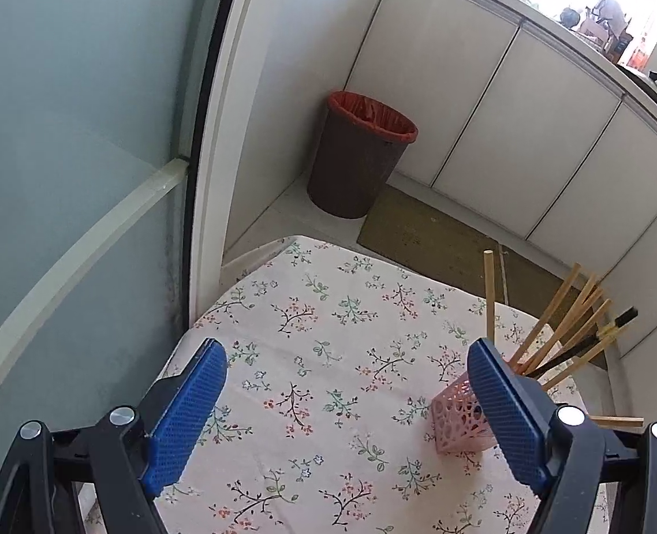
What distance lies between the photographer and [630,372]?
782mm

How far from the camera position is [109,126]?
153 mm

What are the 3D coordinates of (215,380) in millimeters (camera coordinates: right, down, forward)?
(-36, 36, 105)

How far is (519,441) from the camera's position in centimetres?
7.1

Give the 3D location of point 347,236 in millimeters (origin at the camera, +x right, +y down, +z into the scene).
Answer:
(53, -82, 970)

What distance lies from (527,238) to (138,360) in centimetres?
124.4

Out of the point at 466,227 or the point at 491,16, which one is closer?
the point at 491,16

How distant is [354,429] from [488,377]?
0.280m

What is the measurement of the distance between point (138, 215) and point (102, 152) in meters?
0.067

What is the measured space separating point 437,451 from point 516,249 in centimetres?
106.0

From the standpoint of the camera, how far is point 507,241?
1.188 meters

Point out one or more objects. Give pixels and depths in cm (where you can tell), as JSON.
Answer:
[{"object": "glass door", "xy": [32, 134]}, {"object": "pink lattice utensil holder", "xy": [459, 423], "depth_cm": 32.0}, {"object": "floral tablecloth", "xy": [303, 429], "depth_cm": 32.6}, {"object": "red liner", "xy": [369, 114]}]

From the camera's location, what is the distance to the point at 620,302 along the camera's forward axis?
0.952 m

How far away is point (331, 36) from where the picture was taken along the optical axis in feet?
2.185

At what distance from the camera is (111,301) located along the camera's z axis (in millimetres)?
228

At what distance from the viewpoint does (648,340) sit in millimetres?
750

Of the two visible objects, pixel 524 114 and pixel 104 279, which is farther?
pixel 524 114
